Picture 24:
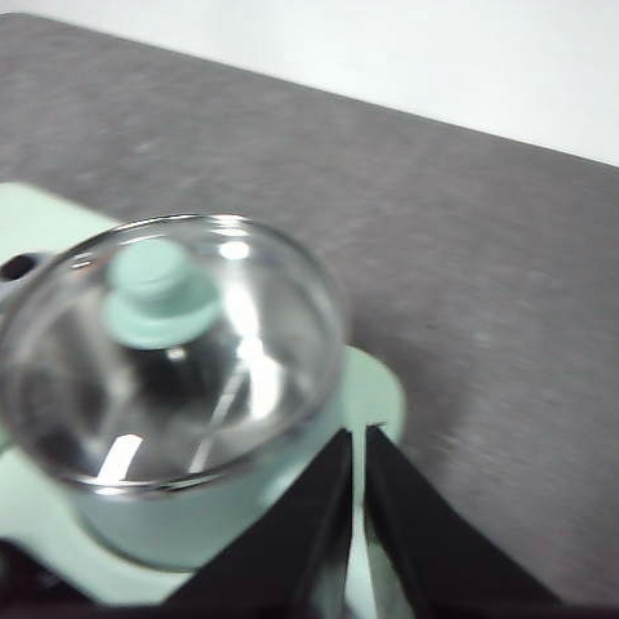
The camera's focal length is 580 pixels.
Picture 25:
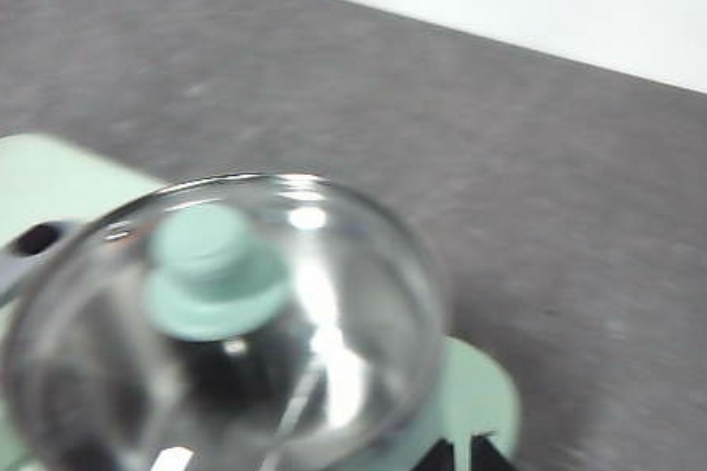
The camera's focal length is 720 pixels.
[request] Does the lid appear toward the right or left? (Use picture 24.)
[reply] left
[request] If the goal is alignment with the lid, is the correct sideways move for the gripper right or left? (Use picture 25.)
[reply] left
